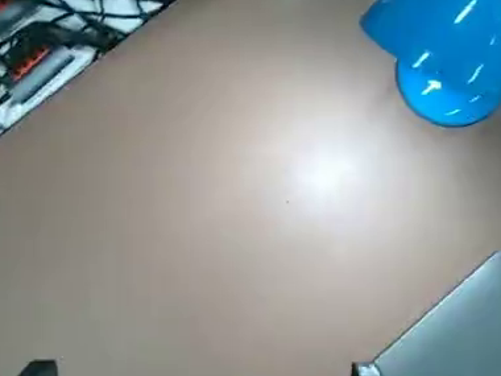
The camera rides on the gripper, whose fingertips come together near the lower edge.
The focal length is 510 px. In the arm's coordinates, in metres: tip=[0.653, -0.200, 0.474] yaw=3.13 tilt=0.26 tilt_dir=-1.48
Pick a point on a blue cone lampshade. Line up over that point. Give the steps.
Blue cone lampshade: at (471, 27)
Going straight down, the gripper lands at: (245, 298)
Offset right in the image ≈ 0.155 m
Offset up in the image ≈ 0.187 m
Image right, in the arm's axes = (cos(yaw), sin(yaw)) = (cos(3.13), sin(3.13)) = (-1.000, 0.012)
Image up, in the arm's axes = (-sin(yaw), cos(yaw)) = (-0.012, -1.000)
Move = offset right × image right + offset up × image up = 0.155 × (-1.000, 0.012) + 0.187 × (-0.012, -1.000) = (-0.157, -0.185) m
Target = tip + move = (0.653, -0.200) + (-0.157, -0.185) = (0.496, -0.385) m
Distance to move = √((-0.157)² + (-0.185)²) = 0.243 m
Already lined up (within 0.02 m)? 0.243 ≥ 0.02, so no
